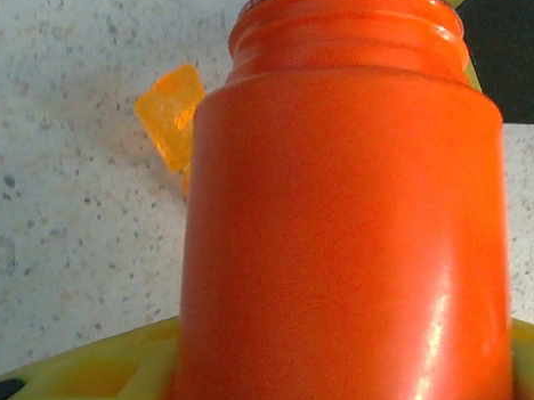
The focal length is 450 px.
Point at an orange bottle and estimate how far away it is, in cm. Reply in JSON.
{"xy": [340, 244], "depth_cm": 5.2}
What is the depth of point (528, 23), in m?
0.119
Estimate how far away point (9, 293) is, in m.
0.165
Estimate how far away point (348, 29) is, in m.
0.060
